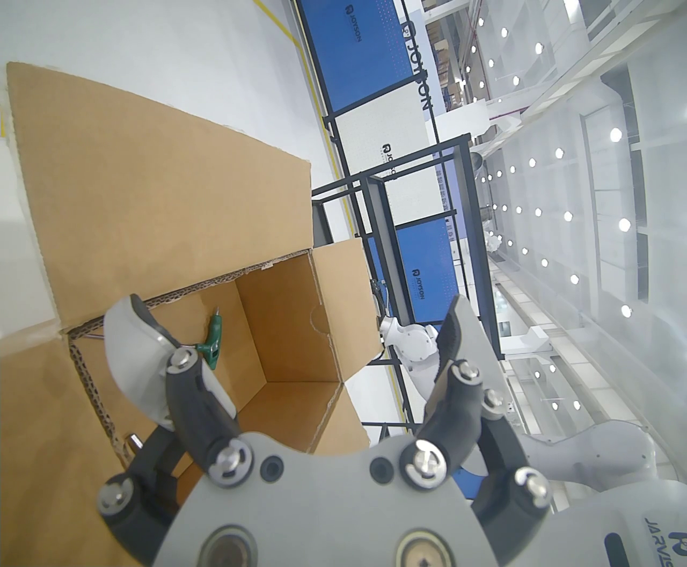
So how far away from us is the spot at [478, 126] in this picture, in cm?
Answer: 410.9 centimeters.
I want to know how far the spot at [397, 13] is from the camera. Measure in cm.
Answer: 229.8 centimeters.
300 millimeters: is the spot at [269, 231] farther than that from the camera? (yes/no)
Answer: No.
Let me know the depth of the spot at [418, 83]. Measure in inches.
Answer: 96.8 inches.
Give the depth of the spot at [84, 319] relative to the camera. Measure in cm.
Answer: 11.9 centimeters.
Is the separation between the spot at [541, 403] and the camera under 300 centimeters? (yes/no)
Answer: No.
